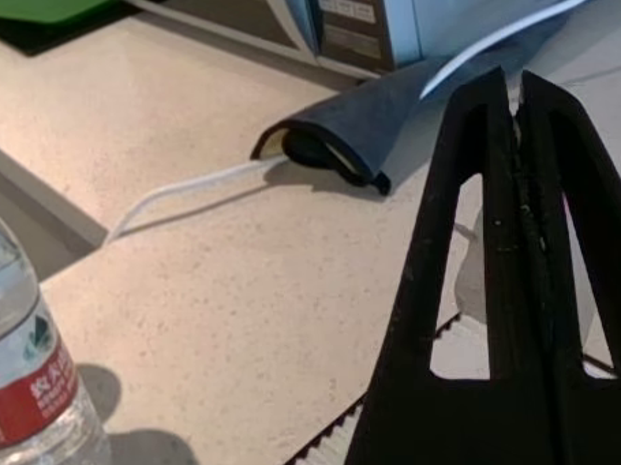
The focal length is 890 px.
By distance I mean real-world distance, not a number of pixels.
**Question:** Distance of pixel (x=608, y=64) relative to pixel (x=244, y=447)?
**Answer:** 0.431m or so.

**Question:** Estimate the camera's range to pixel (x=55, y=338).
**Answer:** 0.434m or so.

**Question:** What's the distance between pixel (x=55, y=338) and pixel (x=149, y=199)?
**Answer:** My estimate is 0.239m.

